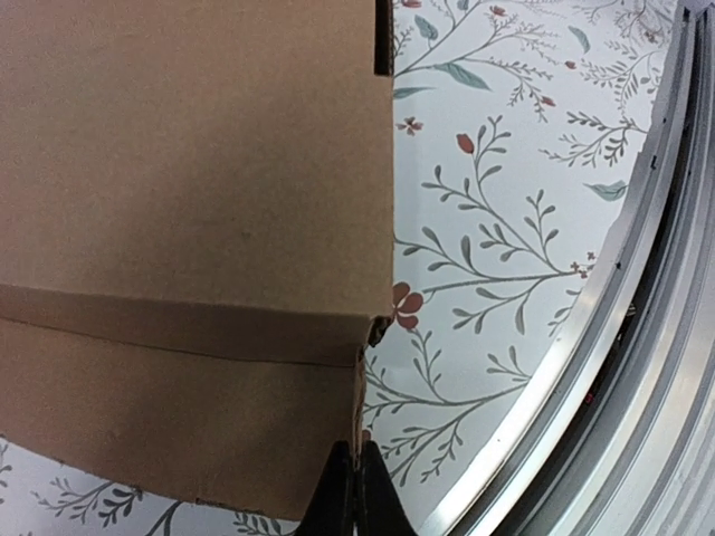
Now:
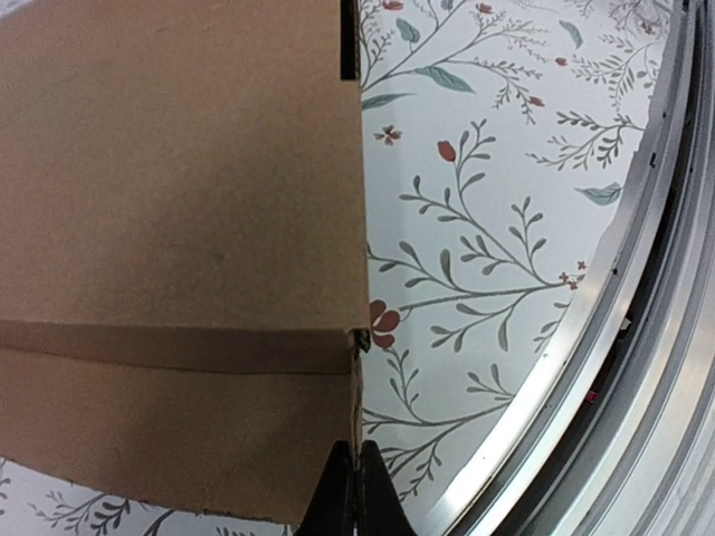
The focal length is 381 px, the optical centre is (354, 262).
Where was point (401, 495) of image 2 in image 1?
[423, 475]
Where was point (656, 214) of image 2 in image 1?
[656, 214]
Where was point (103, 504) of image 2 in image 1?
[113, 491]
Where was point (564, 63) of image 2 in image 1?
[573, 66]
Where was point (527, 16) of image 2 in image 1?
[538, 20]
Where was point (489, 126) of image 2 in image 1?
[505, 122]
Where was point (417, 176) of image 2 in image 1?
[438, 166]
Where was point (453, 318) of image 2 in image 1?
[473, 301]
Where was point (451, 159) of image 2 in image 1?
[470, 151]
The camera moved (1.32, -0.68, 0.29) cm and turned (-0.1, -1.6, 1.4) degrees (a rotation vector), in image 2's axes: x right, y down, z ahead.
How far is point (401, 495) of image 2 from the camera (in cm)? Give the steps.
Match in image 1: (423, 475)
Lens distortion: too large to triangulate
Estimated depth ≈ 11.4 cm
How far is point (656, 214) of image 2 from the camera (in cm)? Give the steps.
Match in image 1: (656, 214)
Lens distortion: too large to triangulate
Estimated depth ≈ 15.9 cm
